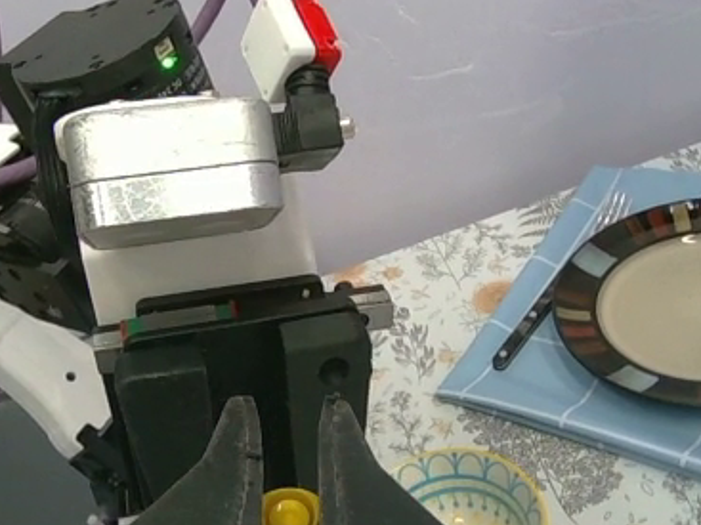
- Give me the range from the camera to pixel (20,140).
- Approximately 33.2cm
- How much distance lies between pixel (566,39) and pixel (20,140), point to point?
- Approximately 53.5cm
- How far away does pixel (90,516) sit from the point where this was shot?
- Approximately 61.7cm
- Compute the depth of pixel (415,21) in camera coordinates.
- Approximately 68.5cm
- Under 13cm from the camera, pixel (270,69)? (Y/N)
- N
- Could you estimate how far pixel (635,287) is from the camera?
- Approximately 61.1cm
